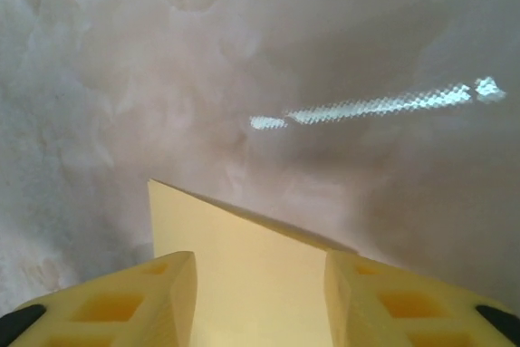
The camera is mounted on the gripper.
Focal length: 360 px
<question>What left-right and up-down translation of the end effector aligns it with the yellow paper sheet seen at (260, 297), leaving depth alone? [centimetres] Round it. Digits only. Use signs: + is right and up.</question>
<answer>[0, -4]</answer>
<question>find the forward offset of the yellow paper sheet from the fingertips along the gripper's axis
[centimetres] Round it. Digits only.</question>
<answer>2</answer>
